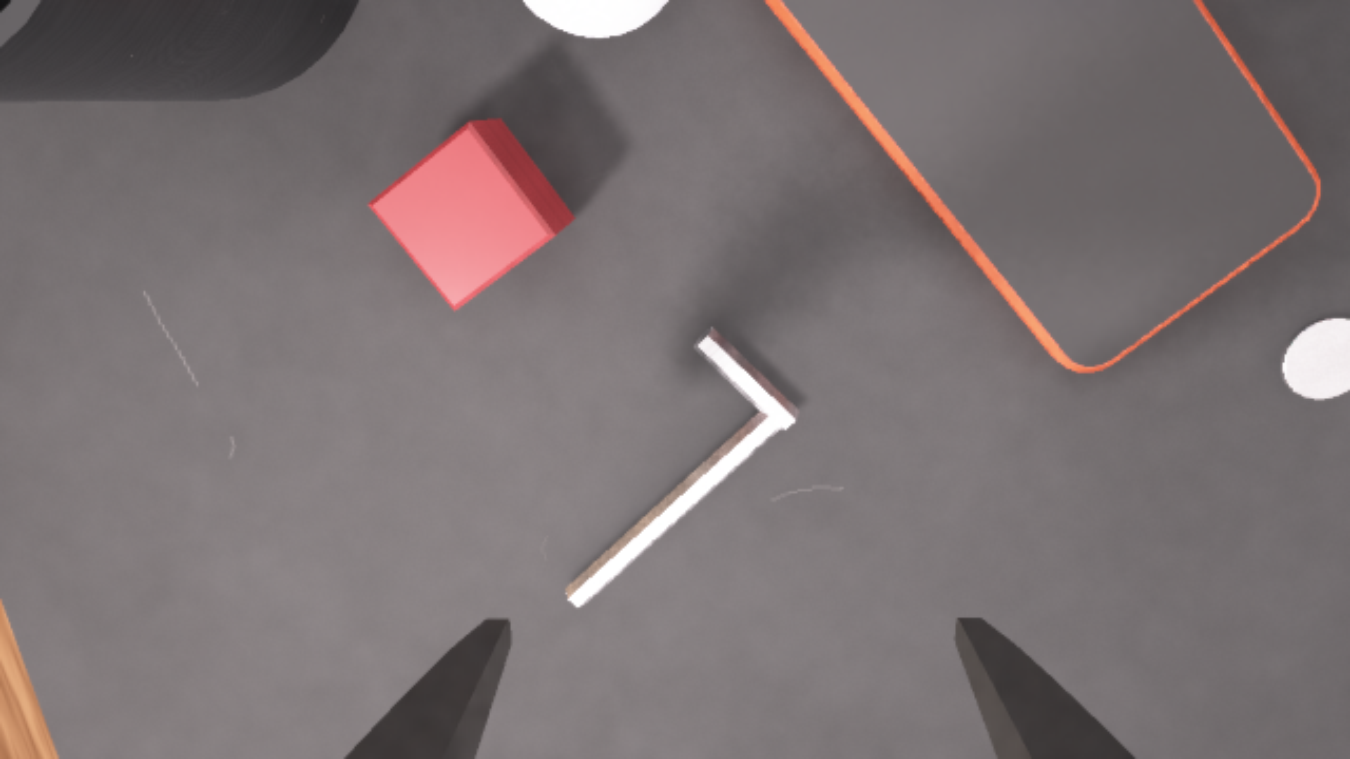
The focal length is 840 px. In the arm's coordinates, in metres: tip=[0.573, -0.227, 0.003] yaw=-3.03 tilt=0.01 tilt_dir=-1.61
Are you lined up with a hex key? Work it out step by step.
Hex key: pixel (705, 473)
Where the gripper would land: (726, 490)
Error right in the image ≈ -0.005 m
Error up in the image ≈ 0.008 m
Image right, in the arm's axes = (cos(yaw), sin(yaw)) = (cos(-3.03), sin(-3.03)) = (-0.994, -0.111)
Image up, in the arm's axes = (-sin(yaw), cos(yaw)) = (0.111, -0.994)
Move = error right × image right + error up × image up = -0.005 × (-0.994, -0.111) + 0.008 × (0.111, -0.994) = (0.006, -0.007) m
Target = tip + move = (0.573, -0.227) + (0.006, -0.007) = (0.579, -0.234) m
Distance to move = √(0.006² + (-0.007)²) = 0.009 m
Lined up (within 0.02 m)? 0.009 < 0.02, so yes
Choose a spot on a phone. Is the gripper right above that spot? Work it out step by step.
Phone: pixel (1072, 150)
Where the gripper would land: (726, 490)
Error right in the image ≈ 0.082 m
Error up in the image ≈ 0.090 m
Image right, in the arm's axes = (cos(yaw), sin(yaw)) = (cos(-3.03), sin(-3.03)) = (-0.994, -0.111)
Image up, in the arm's axes = (-sin(yaw), cos(yaw)) = (0.111, -0.994)
Move = error right × image right + error up × image up = 0.082 × (-0.994, -0.111) + 0.090 × (0.111, -0.994) = (-0.072, -0.099) m
Target = tip + move = (0.573, -0.227) + (-0.072, -0.099) = (0.501, -0.326) m
Distance to move = √((-0.072)² + (-0.099)²) = 0.122 m
Lined up (within 0.02 m)? 0.122 ≥ 0.02, so no
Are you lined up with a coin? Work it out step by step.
Coin: pixel (1319, 359)
Where the gripper would land: (726, 490)
Error right in the image ≈ 0.151 m
Error up in the image ≈ 0.036 m
Image right, in the arm's axes = (cos(yaw), sin(yaw)) = (cos(-3.03), sin(-3.03)) = (-0.994, -0.111)
Image up, in the arm's axes = (-sin(yaw), cos(yaw)) = (0.111, -0.994)
Move = error right × image right + error up × image up = 0.151 × (-0.994, -0.111) + 0.036 × (0.111, -0.994) = (-0.146, -0.053) m
Target = tip + move = (0.573, -0.227) + (-0.146, -0.053) = (0.427, -0.280) m
Distance to move = √((-0.146)² + (-0.053)²) = 0.155 m
Lined up (within 0.02 m)? 0.155 ≥ 0.02, so no
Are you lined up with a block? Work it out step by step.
Block: pixel (471, 209)
Where the gripper would land: (726, 490)
Error right in the image ≈ -0.055 m
Error up in the image ≈ 0.083 m
Image right, in the arm's axes = (cos(yaw), sin(yaw)) = (cos(-3.03), sin(-3.03)) = (-0.994, -0.111)
Image up, in the arm's axes = (-sin(yaw), cos(yaw)) = (0.111, -0.994)
Move = error right × image right + error up × image up = -0.055 × (-0.994, -0.111) + 0.083 × (0.111, -0.994) = (0.064, -0.076) m
Target = tip + move = (0.573, -0.227) + (0.064, -0.076) = (0.637, -0.303) m
Distance to move = √(0.064² + (-0.076)²) = 0.099 m
Lined up (within 0.02 m)? 0.099 ≥ 0.02, so no
